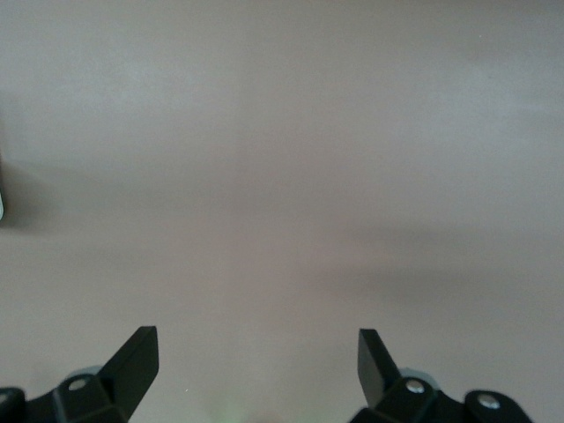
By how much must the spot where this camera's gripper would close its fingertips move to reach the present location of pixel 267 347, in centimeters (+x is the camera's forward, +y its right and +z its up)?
(45.8, -2.0, -18.7)

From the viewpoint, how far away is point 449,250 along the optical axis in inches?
22.96

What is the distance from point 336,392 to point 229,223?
0.383 metres

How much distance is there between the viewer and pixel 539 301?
605 millimetres

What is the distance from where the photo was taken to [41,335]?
2.008 feet

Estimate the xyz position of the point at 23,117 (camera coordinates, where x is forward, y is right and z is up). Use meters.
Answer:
(0.529, -0.409, 0.149)

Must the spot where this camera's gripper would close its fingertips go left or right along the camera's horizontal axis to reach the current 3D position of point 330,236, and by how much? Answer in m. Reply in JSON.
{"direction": "right", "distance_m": 0.088}

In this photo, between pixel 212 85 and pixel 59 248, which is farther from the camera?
pixel 59 248

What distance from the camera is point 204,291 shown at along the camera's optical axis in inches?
23.46

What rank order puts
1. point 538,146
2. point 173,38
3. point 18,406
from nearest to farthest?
1. point 18,406
2. point 173,38
3. point 538,146

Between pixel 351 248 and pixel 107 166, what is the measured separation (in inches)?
16.66

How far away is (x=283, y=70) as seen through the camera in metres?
0.517

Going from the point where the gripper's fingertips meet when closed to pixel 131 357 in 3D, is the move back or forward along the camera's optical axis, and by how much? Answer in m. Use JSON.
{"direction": "back", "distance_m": 0.040}

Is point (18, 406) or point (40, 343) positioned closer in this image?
point (18, 406)

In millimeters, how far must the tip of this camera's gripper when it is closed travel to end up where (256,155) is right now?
412

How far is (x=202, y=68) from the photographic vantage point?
515mm

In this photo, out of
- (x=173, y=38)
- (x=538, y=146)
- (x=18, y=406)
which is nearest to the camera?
(x=18, y=406)

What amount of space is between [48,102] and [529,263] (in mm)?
838

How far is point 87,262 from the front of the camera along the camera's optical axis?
0.582 meters

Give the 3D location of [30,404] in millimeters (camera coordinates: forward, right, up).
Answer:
(102, -76, -58)

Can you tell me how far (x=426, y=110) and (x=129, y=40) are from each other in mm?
464

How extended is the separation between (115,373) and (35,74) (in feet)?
1.899

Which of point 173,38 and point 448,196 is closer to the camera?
point 173,38

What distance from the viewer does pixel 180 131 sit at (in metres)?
0.536

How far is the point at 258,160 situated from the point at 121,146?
220 millimetres

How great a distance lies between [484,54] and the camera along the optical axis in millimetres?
514

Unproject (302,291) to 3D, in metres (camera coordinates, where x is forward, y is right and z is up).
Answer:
(0.597, 0.032, -0.137)
